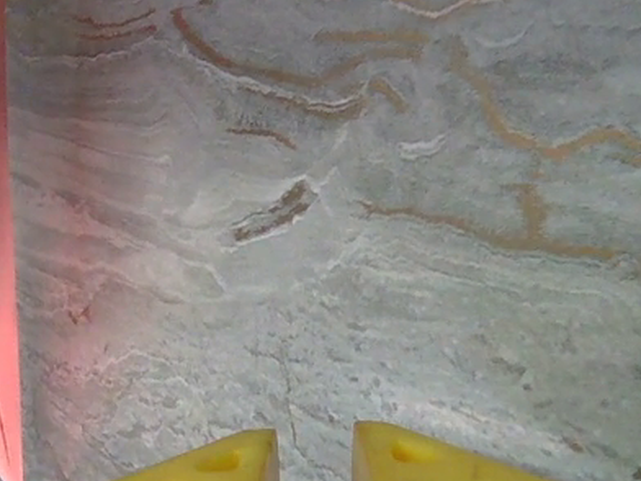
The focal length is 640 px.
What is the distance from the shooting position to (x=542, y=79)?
9.3 cm

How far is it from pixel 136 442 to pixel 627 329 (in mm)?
131

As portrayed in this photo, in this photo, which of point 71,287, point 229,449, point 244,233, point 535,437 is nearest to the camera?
point 229,449

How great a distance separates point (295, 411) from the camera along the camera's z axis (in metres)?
0.135

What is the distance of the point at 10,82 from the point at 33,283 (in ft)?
0.198

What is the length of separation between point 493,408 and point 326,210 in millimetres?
46

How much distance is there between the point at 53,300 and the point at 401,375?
4.63 inches

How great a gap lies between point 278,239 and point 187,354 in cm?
4.3

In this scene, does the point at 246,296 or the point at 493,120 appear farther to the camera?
the point at 246,296

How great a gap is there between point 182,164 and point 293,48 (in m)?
0.041

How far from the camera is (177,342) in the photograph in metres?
0.155

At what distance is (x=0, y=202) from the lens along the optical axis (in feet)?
0.557

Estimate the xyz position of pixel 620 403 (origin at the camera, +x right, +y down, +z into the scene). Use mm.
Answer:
(44, 24, 95)

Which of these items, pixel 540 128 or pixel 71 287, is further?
pixel 71 287

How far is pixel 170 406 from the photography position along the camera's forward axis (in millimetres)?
162

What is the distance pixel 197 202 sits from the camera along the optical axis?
143 millimetres

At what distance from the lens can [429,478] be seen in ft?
0.245

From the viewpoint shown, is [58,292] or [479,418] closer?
[479,418]

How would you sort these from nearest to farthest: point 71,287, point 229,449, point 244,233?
point 229,449 → point 244,233 → point 71,287

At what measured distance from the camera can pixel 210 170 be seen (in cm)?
13.8

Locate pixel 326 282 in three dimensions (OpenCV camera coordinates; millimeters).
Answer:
(1, 8, 124)

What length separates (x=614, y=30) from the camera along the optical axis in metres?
0.086

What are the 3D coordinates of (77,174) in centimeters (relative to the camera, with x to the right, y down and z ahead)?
(-6.5, -1.8, 16.9)
